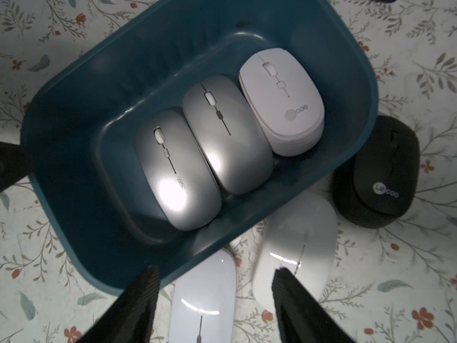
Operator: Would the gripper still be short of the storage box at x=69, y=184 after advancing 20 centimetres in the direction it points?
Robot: no
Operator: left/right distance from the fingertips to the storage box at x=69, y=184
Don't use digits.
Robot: thirteen centimetres to the left
